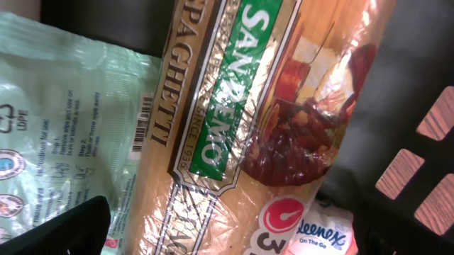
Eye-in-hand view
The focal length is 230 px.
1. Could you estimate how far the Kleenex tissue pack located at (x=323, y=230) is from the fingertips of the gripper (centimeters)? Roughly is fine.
Around 6 centimetres to the Kleenex tissue pack located at (x=323, y=230).
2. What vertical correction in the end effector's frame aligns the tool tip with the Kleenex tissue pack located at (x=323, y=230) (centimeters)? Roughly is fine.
The up/down move of the end effector in its own frame that lines it up with the Kleenex tissue pack located at (x=323, y=230) is 3 centimetres down.
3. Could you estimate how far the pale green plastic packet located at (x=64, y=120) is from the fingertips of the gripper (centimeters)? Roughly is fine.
Around 7 centimetres to the pale green plastic packet located at (x=64, y=120).
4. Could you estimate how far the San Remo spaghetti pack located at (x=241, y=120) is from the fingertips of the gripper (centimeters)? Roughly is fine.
Around 4 centimetres to the San Remo spaghetti pack located at (x=241, y=120).
